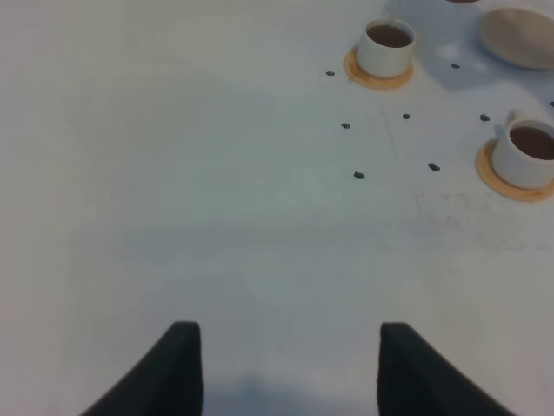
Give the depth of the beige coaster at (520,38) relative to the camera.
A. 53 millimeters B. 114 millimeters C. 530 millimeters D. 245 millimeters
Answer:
C
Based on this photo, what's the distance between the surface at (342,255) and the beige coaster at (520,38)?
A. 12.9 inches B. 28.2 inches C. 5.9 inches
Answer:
A
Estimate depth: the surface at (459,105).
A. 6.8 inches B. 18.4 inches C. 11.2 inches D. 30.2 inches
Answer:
B
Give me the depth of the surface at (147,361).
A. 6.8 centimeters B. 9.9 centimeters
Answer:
B
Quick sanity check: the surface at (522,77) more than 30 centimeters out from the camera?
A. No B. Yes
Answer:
B
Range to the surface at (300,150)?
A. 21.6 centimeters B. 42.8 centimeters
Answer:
B
